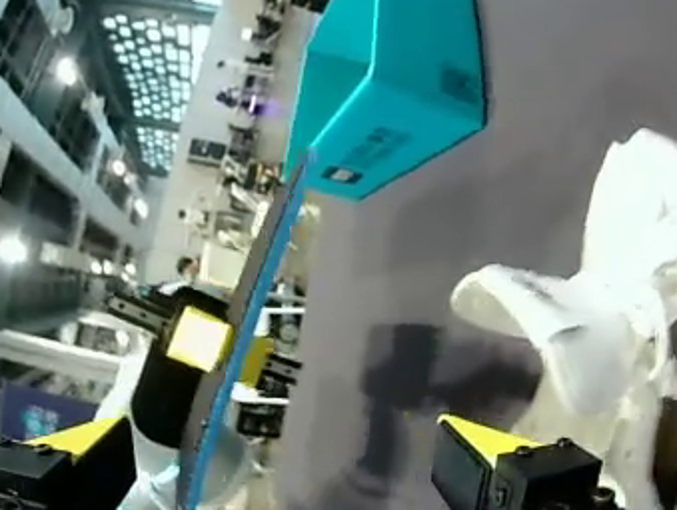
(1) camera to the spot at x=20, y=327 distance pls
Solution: 5726 millimetres.
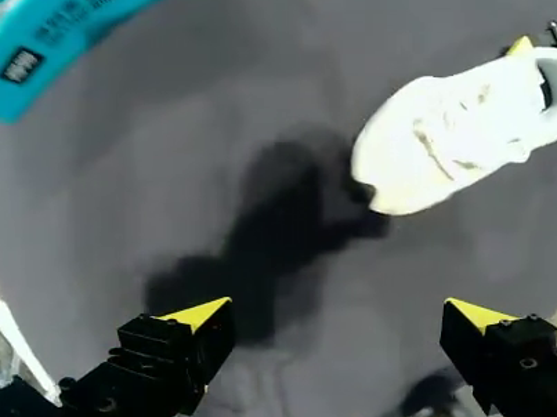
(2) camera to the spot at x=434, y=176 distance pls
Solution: 197 millimetres.
